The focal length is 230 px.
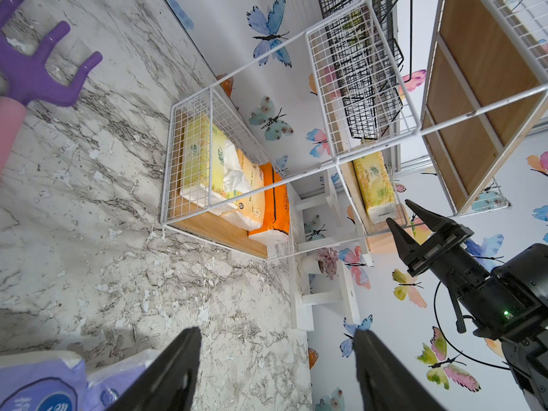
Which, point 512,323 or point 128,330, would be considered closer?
point 128,330

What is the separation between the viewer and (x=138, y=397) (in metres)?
0.060

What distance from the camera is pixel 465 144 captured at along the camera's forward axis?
32.7 cm

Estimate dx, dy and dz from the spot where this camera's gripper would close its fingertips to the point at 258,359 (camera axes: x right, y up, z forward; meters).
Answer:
(-0.031, -0.227, 0.347)

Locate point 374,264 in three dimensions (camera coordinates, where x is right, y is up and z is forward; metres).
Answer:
(0.338, -0.187, 0.769)

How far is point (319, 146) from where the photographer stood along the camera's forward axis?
2.592 ft

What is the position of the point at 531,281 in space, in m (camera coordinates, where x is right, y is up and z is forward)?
(0.310, -0.085, 0.271)

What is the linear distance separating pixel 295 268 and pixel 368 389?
64.4 centimetres

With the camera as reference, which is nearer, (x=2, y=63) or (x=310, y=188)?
(x=2, y=63)

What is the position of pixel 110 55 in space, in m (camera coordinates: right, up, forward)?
(-0.210, 0.181, 0.303)

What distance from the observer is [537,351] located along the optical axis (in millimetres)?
249

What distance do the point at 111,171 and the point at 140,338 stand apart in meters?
0.178

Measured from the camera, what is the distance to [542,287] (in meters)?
0.265

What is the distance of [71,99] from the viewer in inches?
9.34

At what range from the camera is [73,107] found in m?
0.246

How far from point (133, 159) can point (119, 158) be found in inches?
0.72

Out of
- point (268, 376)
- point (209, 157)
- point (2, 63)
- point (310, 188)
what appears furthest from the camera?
point (310, 188)

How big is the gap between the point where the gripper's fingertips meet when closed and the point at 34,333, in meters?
0.210

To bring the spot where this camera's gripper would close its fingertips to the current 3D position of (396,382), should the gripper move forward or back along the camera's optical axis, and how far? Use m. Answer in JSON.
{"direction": "back", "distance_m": 0.031}

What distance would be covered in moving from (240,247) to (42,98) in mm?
330

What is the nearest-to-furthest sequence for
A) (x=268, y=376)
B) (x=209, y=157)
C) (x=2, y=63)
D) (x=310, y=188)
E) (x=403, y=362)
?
(x=2, y=63), (x=209, y=157), (x=268, y=376), (x=403, y=362), (x=310, y=188)

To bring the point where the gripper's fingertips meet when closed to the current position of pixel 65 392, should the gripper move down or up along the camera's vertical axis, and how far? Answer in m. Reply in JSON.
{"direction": "down", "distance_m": 0.062}

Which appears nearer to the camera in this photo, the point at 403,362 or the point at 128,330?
the point at 128,330

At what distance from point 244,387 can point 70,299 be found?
30.7 cm

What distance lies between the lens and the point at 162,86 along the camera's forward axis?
1.237 feet

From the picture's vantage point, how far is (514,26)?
0.650 feet

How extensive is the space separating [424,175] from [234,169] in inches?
29.60
